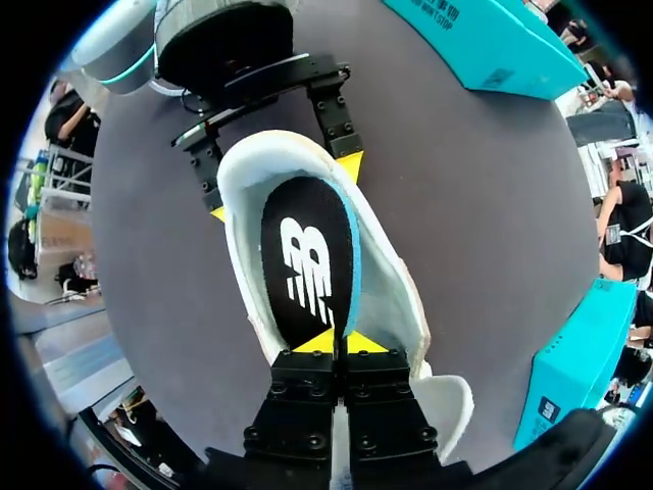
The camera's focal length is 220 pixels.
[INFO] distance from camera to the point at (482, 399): 8.2 inches.
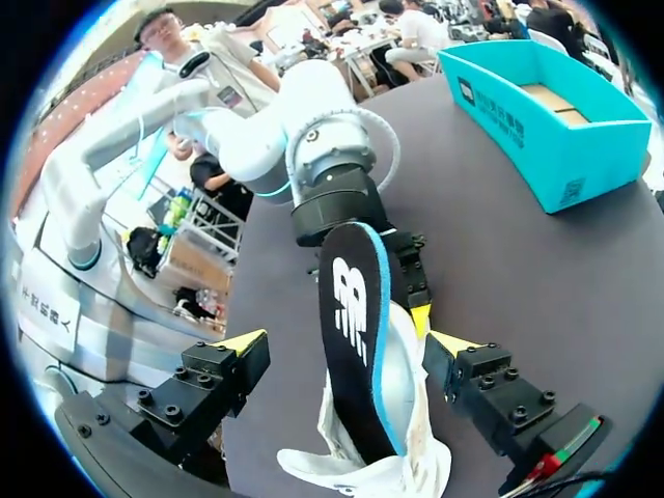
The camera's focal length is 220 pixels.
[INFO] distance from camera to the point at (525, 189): 8.9 inches.
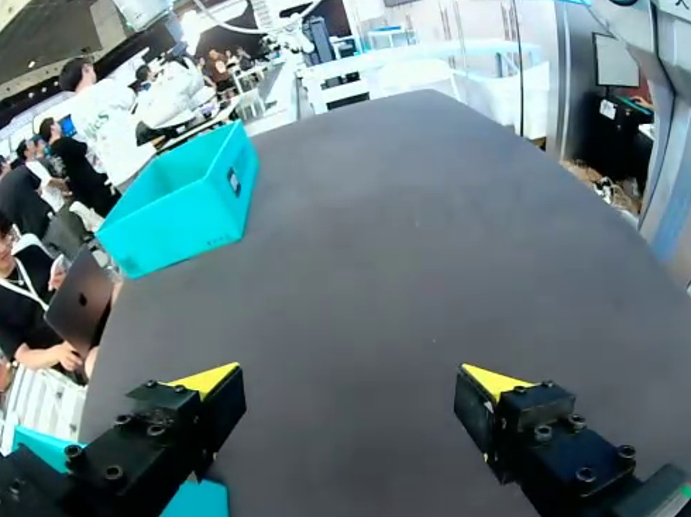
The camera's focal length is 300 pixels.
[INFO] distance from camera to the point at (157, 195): 27.7 inches.
